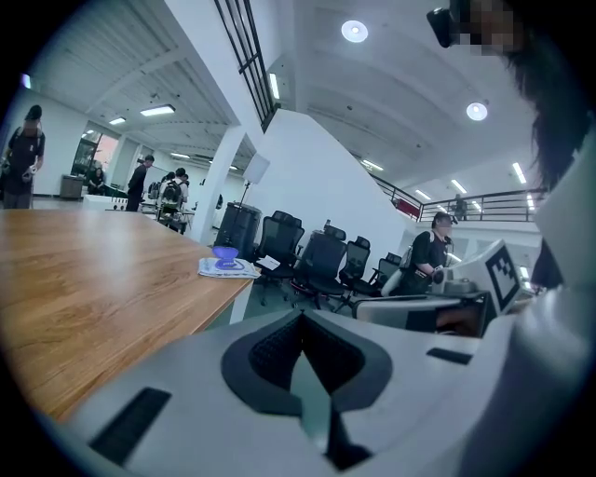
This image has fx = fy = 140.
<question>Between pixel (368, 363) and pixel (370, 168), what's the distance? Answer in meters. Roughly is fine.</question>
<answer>8.3 meters</answer>
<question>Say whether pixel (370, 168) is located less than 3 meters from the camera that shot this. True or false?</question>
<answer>false</answer>
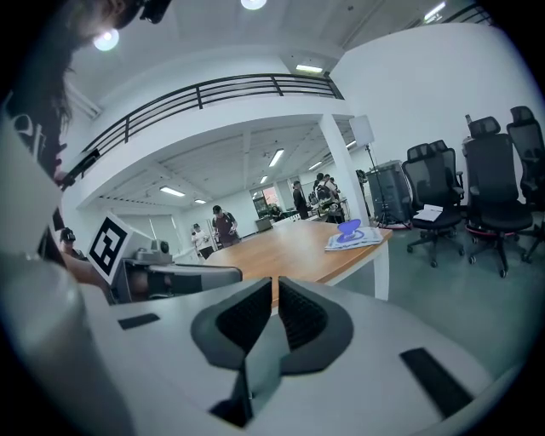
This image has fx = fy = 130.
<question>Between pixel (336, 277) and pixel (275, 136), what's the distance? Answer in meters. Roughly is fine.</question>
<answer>3.4 meters</answer>
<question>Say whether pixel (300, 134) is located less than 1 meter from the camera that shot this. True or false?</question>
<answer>false</answer>
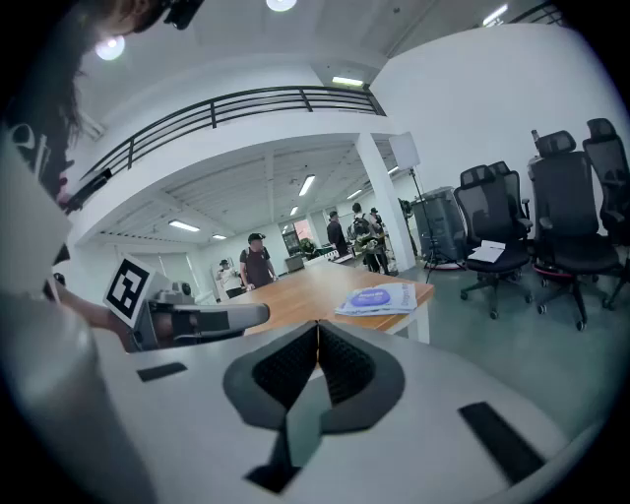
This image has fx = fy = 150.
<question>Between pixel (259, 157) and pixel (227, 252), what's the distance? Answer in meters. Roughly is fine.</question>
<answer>4.2 meters</answer>
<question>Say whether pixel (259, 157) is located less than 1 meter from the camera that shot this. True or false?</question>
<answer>false</answer>
